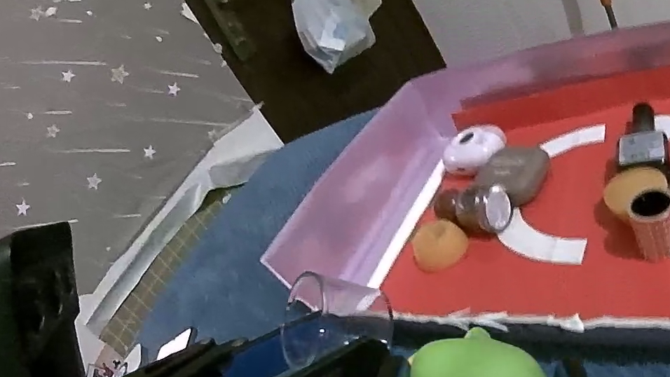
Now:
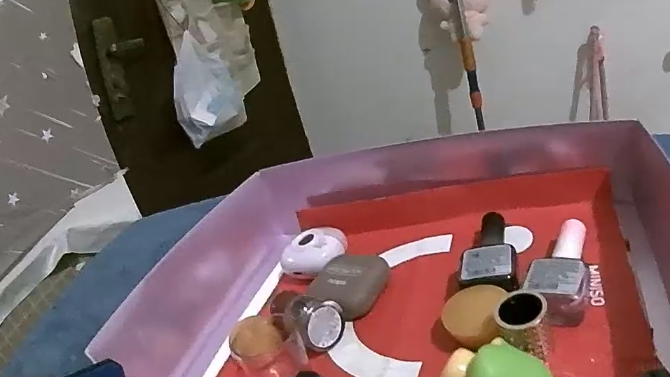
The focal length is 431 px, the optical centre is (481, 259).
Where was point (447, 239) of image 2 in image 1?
[600, 129]
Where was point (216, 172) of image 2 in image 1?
[349, 92]
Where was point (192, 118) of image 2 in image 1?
[320, 47]
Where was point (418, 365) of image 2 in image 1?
[583, 242]
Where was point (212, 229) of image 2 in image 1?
[372, 138]
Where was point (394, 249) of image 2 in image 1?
[551, 141]
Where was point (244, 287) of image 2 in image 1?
[406, 188]
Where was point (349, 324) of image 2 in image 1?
[516, 210]
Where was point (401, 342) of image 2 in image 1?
[567, 223]
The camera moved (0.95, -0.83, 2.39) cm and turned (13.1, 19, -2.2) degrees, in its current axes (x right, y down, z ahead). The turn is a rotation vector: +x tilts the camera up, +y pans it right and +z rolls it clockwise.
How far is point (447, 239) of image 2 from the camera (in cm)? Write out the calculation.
In image 1: (600, 129)
Lens distortion: too large to triangulate
Depth by eye ≈ 31.4 cm
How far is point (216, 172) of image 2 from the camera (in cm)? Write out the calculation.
In image 1: (349, 92)
Lens distortion: too large to triangulate
Depth by eye ≈ 102.1 cm
